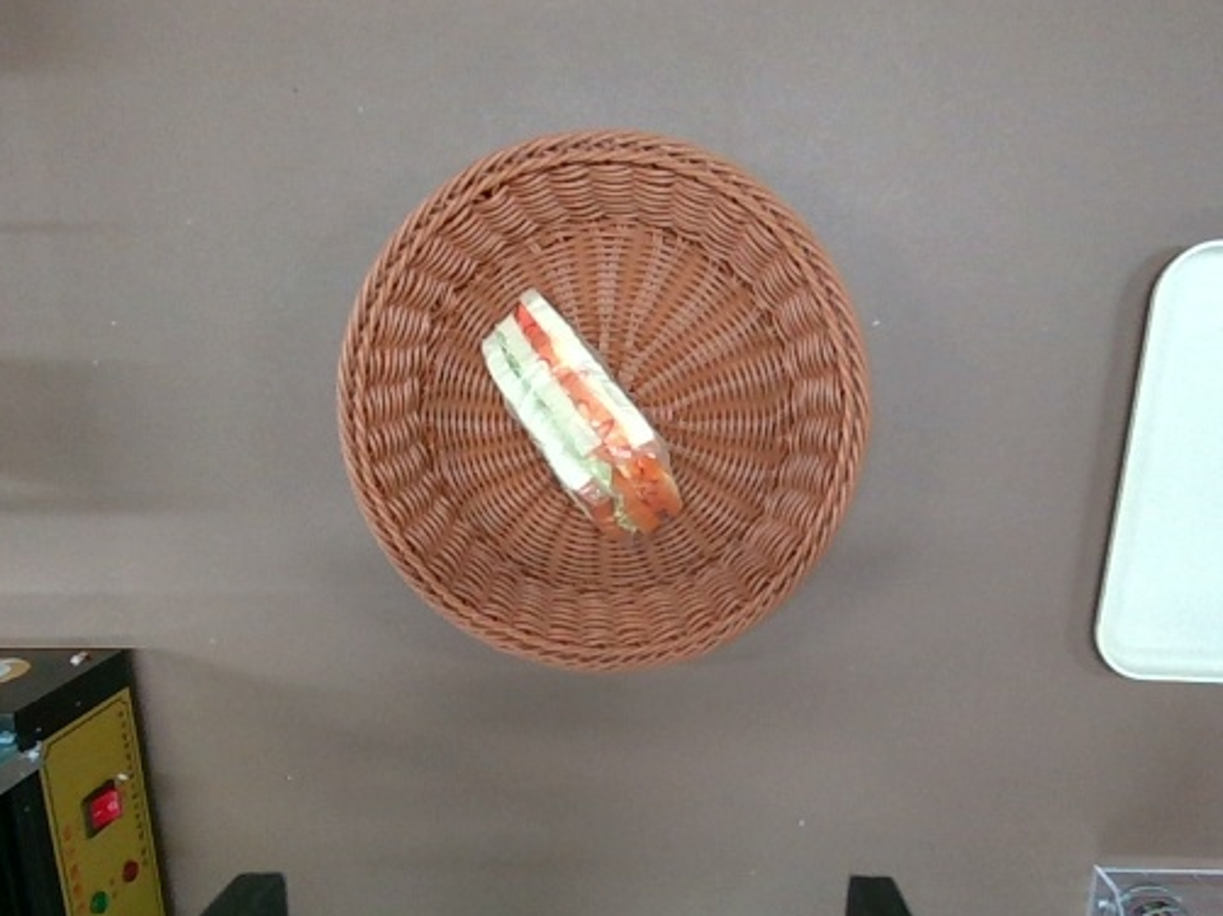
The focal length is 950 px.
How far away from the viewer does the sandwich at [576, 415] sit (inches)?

~18.5 in

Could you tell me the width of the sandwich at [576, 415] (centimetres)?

~5.0 cm

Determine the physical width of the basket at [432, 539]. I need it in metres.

~0.292 m

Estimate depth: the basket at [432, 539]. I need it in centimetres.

~55.9 cm

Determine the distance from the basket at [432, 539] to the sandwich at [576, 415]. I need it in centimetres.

~14.0 cm

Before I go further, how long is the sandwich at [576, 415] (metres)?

~0.143 m

